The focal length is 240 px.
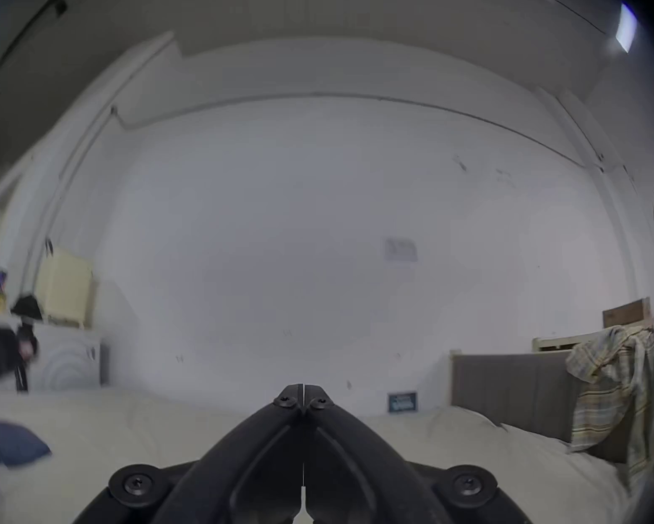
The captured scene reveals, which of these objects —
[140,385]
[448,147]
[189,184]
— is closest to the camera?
[140,385]

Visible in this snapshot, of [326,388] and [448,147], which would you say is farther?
[448,147]

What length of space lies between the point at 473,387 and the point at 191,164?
241.1 centimetres

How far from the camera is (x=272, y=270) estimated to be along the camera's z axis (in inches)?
53.61

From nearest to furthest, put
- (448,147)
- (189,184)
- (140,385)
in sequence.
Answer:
(140,385)
(189,184)
(448,147)

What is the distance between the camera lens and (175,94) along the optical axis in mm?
1781

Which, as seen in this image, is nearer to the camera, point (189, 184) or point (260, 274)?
point (260, 274)

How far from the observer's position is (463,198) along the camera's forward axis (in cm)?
165.9

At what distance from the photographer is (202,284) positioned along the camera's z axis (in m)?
1.305

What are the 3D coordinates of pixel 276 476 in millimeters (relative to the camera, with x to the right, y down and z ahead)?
(-16, 76, 60)

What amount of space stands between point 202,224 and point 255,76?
1638 mm

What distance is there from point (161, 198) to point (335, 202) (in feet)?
4.440

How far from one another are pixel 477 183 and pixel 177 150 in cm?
264.4

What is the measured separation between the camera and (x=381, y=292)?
1349mm

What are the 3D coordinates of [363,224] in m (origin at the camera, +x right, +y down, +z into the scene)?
(0.235, -0.242, 1.509)

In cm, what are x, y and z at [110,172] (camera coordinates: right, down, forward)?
(-219.8, -100.2, 166.8)

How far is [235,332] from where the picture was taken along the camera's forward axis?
121.8 centimetres

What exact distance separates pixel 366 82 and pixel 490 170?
57.40 inches

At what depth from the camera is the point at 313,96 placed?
208.9cm

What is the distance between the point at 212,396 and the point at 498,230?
2.282m

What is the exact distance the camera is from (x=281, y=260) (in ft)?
4.553

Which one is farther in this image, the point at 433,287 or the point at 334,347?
the point at 433,287

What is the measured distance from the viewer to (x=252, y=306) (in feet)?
4.196
